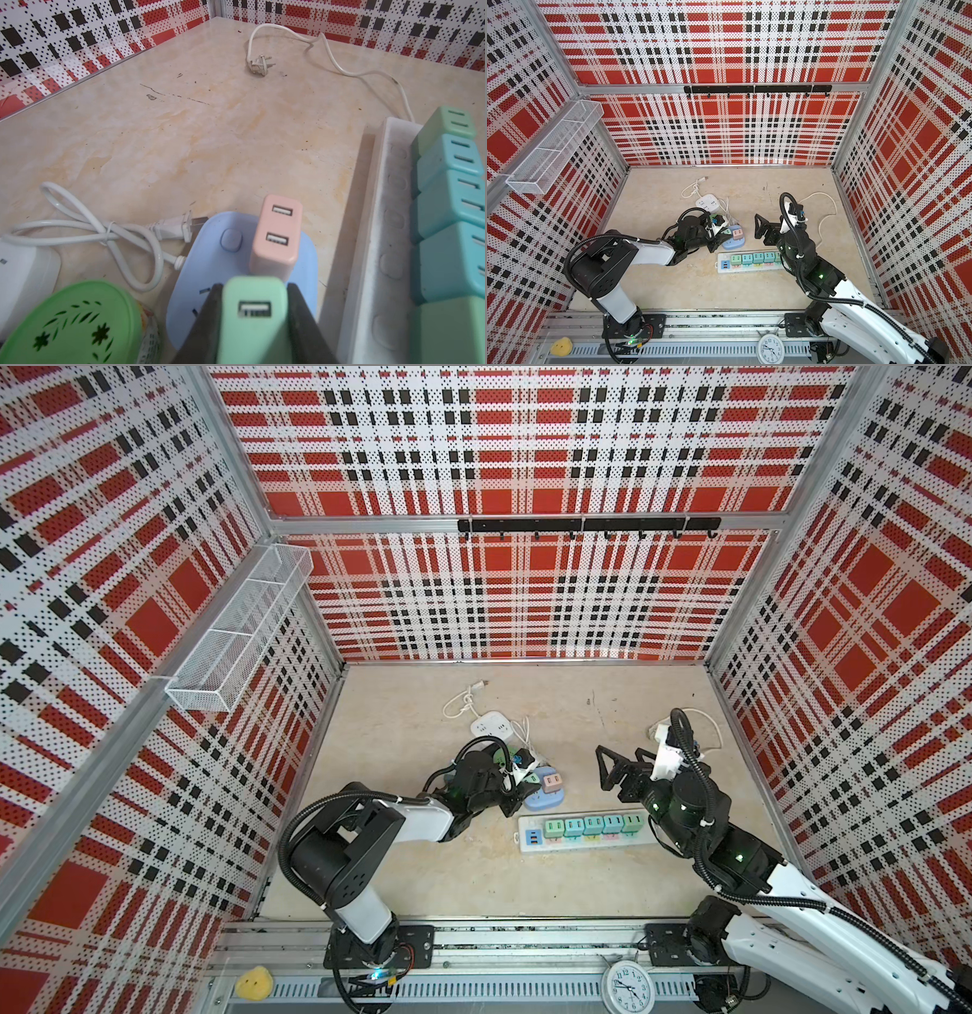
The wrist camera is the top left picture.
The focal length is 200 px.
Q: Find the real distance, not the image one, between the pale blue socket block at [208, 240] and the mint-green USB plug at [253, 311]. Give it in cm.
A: 9.4 cm
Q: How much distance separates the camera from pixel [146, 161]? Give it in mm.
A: 262 mm
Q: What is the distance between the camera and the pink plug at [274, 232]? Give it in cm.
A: 11.7 cm
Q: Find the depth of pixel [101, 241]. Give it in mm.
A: 188 mm
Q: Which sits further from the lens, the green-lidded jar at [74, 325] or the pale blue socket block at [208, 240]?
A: the pale blue socket block
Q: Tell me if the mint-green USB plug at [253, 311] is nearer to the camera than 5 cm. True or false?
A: false
